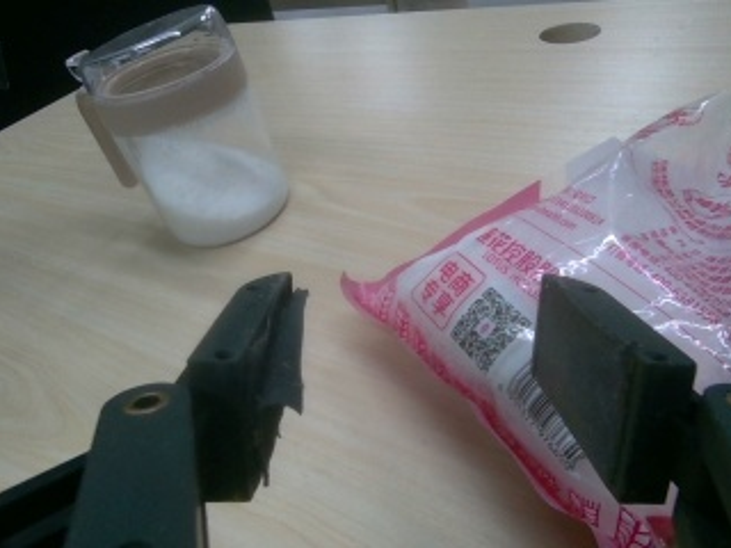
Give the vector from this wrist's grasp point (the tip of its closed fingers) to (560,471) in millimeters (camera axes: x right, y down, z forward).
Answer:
(40, 44, 13)

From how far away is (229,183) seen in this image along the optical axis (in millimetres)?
273

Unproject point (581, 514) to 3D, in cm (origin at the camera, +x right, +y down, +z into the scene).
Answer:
(5.5, 6.1, 12.4)

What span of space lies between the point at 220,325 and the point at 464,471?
0.119 metres

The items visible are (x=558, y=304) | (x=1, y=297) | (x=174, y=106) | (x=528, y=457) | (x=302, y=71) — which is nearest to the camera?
(x=558, y=304)

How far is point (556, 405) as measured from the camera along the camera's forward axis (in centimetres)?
9.0

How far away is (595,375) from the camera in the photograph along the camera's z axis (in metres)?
0.077

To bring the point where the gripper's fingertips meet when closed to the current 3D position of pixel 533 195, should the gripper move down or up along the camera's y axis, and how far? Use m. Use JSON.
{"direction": "up", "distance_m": 0.040}

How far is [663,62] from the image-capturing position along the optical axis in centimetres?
34.7

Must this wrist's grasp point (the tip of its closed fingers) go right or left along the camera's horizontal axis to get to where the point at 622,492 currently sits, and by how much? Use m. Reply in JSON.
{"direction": "right", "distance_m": 0.027}

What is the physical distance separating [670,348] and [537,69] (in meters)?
0.366

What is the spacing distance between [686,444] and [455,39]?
1.542 ft

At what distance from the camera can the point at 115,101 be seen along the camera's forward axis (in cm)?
24.0

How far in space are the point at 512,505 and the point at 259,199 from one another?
207 millimetres

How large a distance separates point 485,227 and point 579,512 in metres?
0.101

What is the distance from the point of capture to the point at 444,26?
0.501 metres

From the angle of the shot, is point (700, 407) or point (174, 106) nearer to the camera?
point (700, 407)

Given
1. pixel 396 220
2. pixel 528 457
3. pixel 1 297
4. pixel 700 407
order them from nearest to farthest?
pixel 700 407 < pixel 528 457 < pixel 396 220 < pixel 1 297

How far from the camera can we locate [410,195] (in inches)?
11.56

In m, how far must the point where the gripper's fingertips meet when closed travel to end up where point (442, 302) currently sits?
0.061

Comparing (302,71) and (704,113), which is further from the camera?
(302,71)

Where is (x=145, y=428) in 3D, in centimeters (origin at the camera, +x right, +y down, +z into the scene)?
(-2.7, 1.9, 6.1)

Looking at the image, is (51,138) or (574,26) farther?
(51,138)

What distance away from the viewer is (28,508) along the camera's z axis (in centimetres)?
6.1

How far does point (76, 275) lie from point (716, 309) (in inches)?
12.91

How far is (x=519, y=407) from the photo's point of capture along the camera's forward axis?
0.450 feet

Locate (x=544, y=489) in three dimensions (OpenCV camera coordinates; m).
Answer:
(0.048, 0.057, 0.131)
